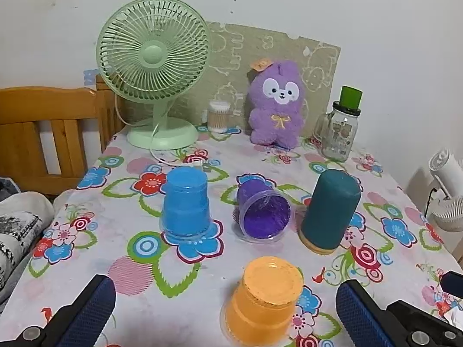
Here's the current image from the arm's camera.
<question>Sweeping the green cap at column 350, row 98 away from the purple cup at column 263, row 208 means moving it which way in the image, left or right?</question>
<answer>right</answer>
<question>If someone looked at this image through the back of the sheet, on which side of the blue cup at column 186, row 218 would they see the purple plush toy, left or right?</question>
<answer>left</answer>
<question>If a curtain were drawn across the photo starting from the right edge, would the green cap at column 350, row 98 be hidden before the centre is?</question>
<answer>yes</answer>
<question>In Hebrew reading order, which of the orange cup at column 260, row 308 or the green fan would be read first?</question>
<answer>the orange cup</answer>
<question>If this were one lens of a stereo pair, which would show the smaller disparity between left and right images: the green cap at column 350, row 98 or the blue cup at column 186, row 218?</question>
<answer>the green cap</answer>
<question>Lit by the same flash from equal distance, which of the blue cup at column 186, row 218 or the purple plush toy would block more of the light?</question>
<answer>the purple plush toy</answer>
